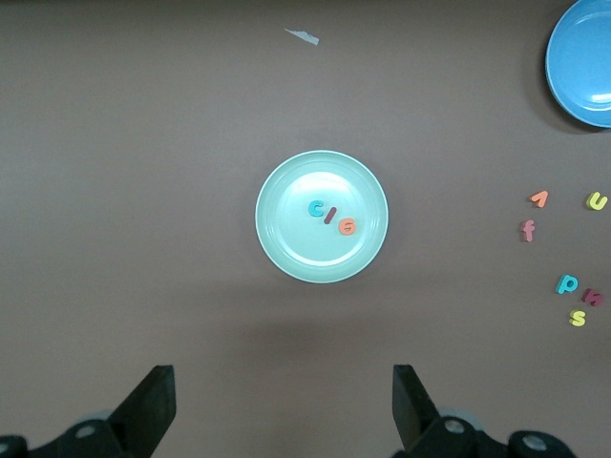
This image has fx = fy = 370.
Say the depth of the spot at x=239, y=434. In centimeters, please. Return JSON. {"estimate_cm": 60.2}
Estimate the distance that separates the spot at x=322, y=69 and the spot at x=239, y=434. In centimeters, please. Return JSON. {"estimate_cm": 59.4}
The spot at x=0, y=169 is how far from the camera (centimeters)? Return JSON. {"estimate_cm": 56.7}
So how far is the spot at x=0, y=169 from the spot at x=288, y=104 (centimeters)? Return JSON. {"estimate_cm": 45.7}
Please tell me the depth of the spot at x=288, y=104 as seen from the camera. In centimeters, please. Return JSON. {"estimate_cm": 55.8}
The spot at x=49, y=374 is how far from the camera (centimeters)? Return JSON. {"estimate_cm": 59.5}
